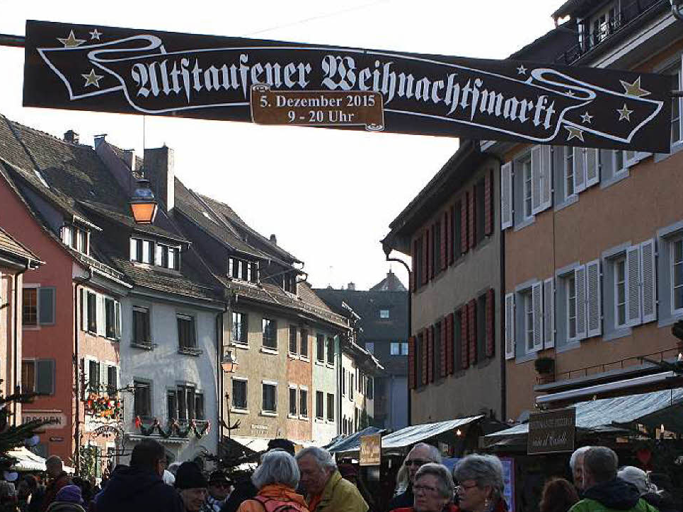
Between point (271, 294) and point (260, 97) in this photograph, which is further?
point (271, 294)

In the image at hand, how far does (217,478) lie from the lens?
13.1 meters

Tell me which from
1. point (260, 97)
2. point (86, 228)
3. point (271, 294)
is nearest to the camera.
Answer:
point (260, 97)

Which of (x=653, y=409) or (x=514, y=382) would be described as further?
(x=514, y=382)

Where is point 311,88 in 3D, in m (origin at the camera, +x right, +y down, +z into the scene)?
(-0.24, -1.33, 12.96)

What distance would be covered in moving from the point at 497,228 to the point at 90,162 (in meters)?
35.8

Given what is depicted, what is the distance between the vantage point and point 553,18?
108ft

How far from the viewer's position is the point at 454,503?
29.5ft

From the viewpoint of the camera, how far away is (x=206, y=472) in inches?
721

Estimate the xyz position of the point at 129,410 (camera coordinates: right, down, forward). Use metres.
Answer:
(-7.80, 5.68, 59.80)

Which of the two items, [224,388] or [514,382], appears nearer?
[514,382]

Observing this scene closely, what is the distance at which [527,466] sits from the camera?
23.1 metres

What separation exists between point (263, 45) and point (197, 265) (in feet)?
181

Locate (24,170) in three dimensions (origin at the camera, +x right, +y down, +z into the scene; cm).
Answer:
(-1156, -313, 5935)

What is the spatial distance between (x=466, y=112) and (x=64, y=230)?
45.1m

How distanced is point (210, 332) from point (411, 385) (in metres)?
20.2

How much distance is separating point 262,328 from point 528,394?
125ft

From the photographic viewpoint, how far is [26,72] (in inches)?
487

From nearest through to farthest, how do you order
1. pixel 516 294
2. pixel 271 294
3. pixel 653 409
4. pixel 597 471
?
pixel 597 471 → pixel 653 409 → pixel 516 294 → pixel 271 294

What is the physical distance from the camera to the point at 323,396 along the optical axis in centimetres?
7630

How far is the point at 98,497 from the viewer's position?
34.9 feet

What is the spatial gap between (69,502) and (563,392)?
16.5 m

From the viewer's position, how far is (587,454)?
29.5ft
